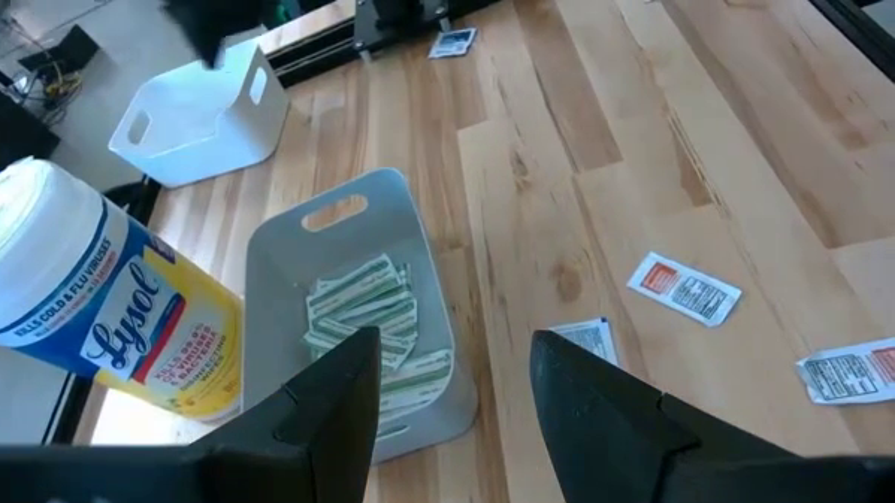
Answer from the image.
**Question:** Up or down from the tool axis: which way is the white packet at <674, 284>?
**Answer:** down

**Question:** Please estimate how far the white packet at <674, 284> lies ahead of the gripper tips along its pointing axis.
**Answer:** 0.205 meters

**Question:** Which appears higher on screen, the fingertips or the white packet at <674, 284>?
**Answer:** the white packet at <674, 284>

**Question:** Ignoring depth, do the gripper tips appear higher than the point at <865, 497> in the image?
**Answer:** yes

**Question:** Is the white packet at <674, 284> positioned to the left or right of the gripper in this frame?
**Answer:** right

